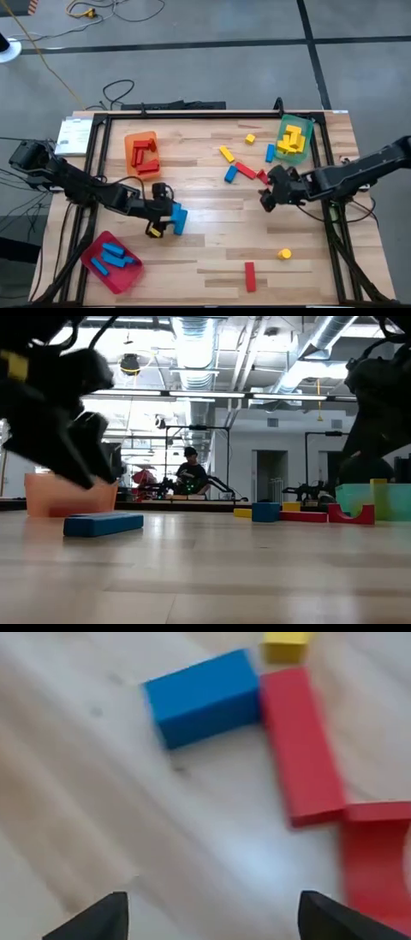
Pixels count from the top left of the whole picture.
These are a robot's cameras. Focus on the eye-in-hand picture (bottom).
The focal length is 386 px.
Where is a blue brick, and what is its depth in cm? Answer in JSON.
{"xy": [204, 695], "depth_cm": 20.5}
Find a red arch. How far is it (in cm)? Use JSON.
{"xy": [380, 861], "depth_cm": 17.7}
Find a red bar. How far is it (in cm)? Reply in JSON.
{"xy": [301, 743], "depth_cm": 20.2}
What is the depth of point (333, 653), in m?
0.233
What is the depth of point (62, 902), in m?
0.215
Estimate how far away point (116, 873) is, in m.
0.214
